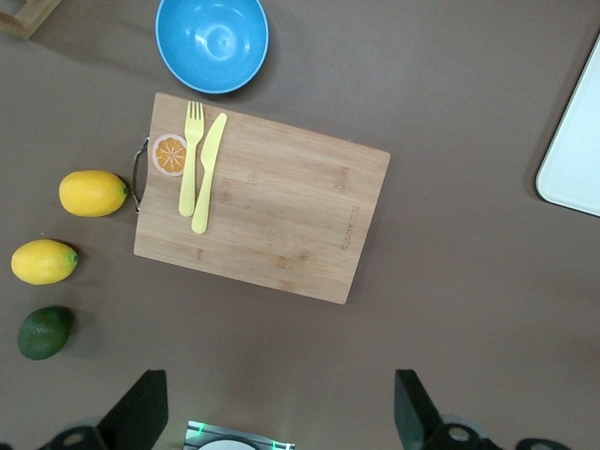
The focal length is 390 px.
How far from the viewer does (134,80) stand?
1.729ft

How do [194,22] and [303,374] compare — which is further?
[303,374]

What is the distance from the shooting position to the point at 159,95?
52.2cm

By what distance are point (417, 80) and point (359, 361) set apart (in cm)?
43.9

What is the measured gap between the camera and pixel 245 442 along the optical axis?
66.7 cm

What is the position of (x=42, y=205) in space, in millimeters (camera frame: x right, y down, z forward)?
(-379, -29, 571)

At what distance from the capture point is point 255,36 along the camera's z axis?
49.0 cm

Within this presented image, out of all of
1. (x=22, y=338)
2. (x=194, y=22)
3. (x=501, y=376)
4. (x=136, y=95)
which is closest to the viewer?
(x=194, y=22)

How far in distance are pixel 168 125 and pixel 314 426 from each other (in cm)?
54.2

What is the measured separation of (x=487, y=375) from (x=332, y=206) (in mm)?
394

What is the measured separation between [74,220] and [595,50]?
2.510 feet

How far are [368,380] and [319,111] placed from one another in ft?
1.439

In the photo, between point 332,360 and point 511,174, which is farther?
point 332,360

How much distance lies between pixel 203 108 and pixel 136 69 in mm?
105

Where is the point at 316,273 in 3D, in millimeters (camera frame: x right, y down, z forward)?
(25, 73, 582)

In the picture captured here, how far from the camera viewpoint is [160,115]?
0.528 m

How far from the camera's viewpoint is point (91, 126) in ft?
1.780

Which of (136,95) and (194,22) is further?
(136,95)

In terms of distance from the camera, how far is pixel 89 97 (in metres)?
0.533

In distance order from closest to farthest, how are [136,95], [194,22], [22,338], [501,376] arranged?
[194,22] → [136,95] → [22,338] → [501,376]

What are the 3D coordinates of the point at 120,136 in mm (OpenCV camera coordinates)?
(-252, -124, 546)

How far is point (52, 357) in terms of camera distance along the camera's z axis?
2.075ft

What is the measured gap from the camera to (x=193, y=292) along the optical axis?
601 millimetres
